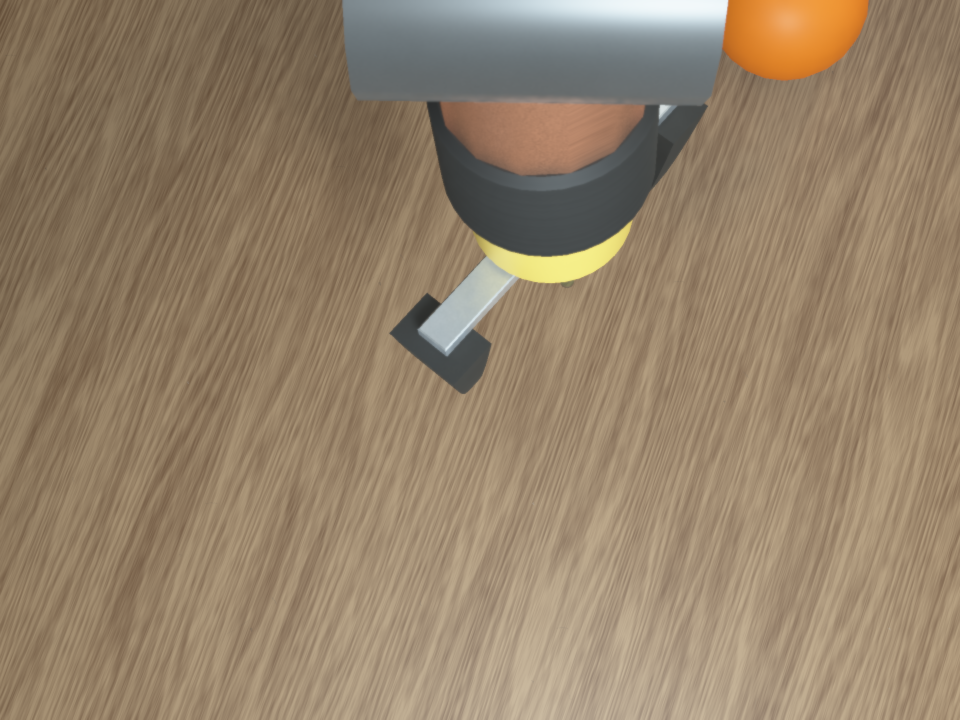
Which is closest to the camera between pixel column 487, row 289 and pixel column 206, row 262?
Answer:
Pixel column 487, row 289
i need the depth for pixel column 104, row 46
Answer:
778 mm
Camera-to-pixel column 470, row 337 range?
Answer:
536 mm
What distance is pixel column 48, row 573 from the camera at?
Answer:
731 mm
